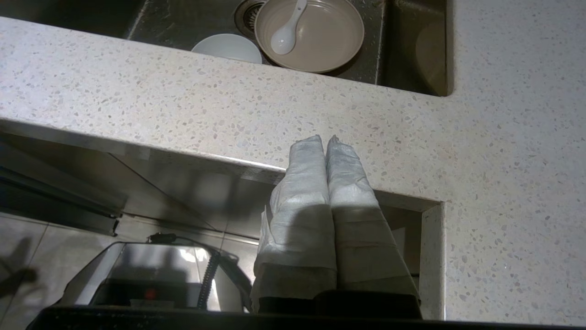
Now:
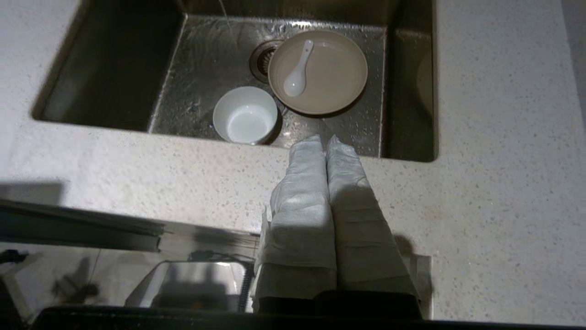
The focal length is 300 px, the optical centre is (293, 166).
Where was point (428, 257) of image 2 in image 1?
[441, 204]
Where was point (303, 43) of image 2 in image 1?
[295, 1]
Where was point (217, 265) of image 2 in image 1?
[178, 249]
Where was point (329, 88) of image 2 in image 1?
[321, 47]
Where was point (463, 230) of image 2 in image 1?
[483, 174]
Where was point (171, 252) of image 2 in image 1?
[129, 237]
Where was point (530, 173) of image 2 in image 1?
[558, 117]
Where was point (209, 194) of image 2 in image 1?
[167, 109]
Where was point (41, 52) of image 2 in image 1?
out of view
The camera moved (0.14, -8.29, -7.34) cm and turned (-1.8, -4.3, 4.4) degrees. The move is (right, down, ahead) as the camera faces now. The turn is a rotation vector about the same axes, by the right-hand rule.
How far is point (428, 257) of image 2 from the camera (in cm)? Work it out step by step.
Match in image 1: (441, 204)
Lens distortion: small
With the camera's turn undone = (441, 204) rotated by (1.8, 4.3, -4.4) degrees = (472, 183)
Parallax in y = 183 − 257 = -74 px
Pixels from centre = 183 − 166 = 17 px
Depth = (focal length × move down − pixels from centre × move ahead) ÷ parallax = (300 × (-8.29) − 17 × (-7.34)) ÷ (-74) = (-2487 − (-124.78)) ÷ (-74) = -2362.22 ÷ (-74) = 31.9 cm
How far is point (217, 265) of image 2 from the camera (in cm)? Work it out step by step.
Match in image 1: (178, 249)
Lens distortion: small
With the camera's turn undone = (178, 249) rotated by (1.8, 4.3, -4.4) degrees = (210, 244)
Parallax in y = 244 − 265 = -21 px
Pixels from centre = 244 − 166 = 78 px
Depth = (focal length × move down − pixels from centre × move ahead) ÷ parallax = (300 × (-8.29) − 78 × (-7.34)) ÷ (-21) = (-2487 − (-572.52)) ÷ (-21) = -1914.48 ÷ (-21) = 91.2 cm
